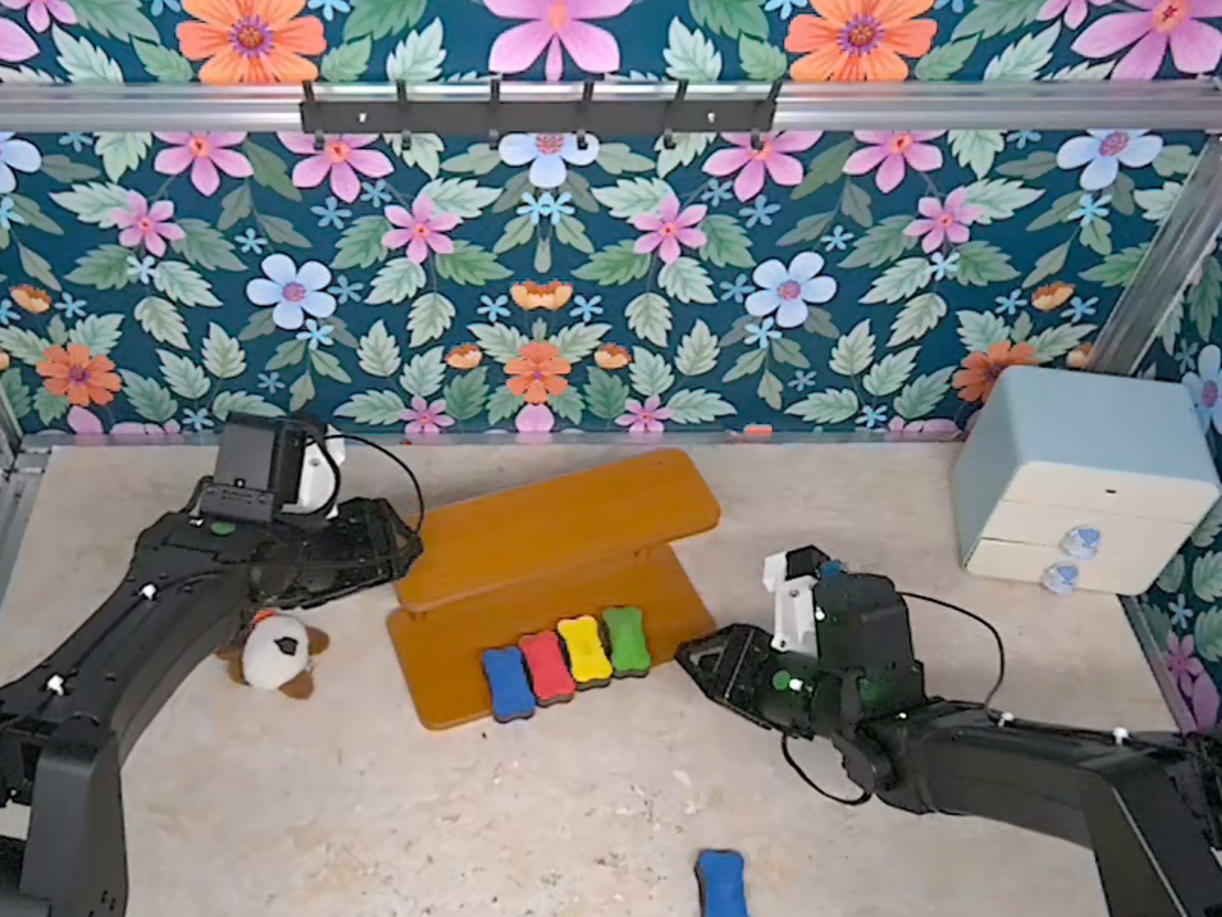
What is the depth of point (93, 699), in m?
0.536
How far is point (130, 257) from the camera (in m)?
1.090
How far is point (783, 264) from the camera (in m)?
1.110
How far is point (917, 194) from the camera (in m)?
1.047
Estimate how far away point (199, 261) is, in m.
1.093
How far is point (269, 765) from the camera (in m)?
0.985
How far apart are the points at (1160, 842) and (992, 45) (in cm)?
71.2
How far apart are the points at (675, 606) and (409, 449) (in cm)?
35.8
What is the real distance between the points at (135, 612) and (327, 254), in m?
0.586
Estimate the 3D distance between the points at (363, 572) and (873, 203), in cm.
60.8
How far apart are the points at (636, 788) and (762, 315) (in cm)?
50.8
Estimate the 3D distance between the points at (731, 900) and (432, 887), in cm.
24.0
